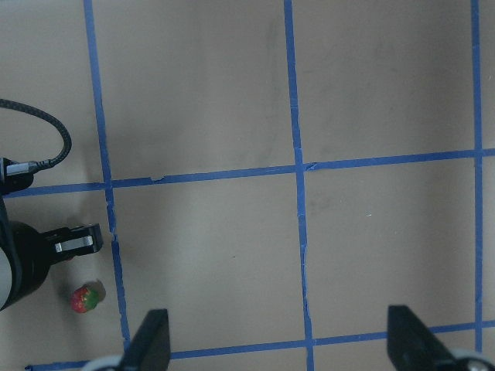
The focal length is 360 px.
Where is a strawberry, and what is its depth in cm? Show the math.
Position in the image: (85, 299)
Endpoints: (73, 294), (95, 306)
Size in pixels = √((95 - 73)² + (306 - 294)²) = 25 px
True size ≈ 3.0 cm
Depth = focal length · true size / size in pixels = 360 · 3.0 / 25 = 43.2 cm
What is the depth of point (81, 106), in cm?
44.2
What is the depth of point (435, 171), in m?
0.466
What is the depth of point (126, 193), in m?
0.455
